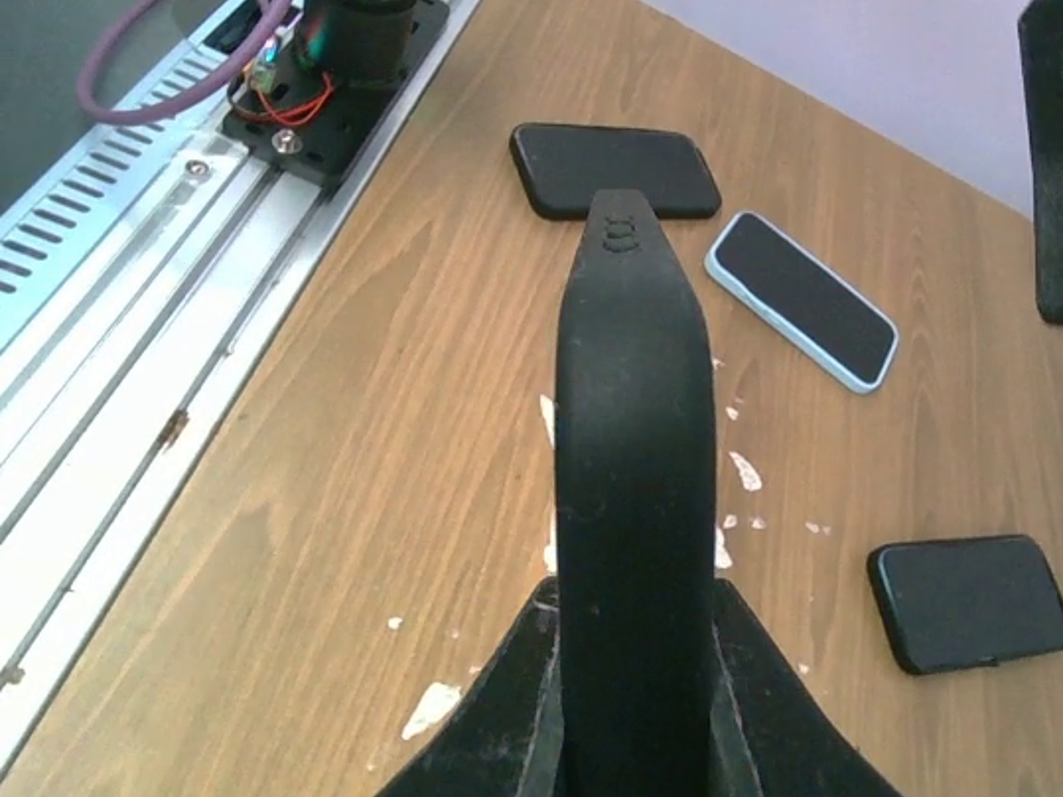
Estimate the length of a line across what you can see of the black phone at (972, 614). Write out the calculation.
Actual span: about 7.8 cm
Edges: (962, 538), (979, 666)
Apparent span = sqrt((979 - 962)^2 + (666 - 538)^2) = 129 px
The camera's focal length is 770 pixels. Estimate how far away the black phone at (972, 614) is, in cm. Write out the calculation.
Depth = focal length * actual span / apparent span = 770 * 7.8 / 129 = 46.6 cm
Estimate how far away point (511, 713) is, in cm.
6.3
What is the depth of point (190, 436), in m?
0.34
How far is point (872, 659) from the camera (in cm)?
43.6
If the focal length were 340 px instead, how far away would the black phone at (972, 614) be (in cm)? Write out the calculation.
Depth = focal length * actual span / apparent span = 340 * 7.8 / 129 = 20.6 cm
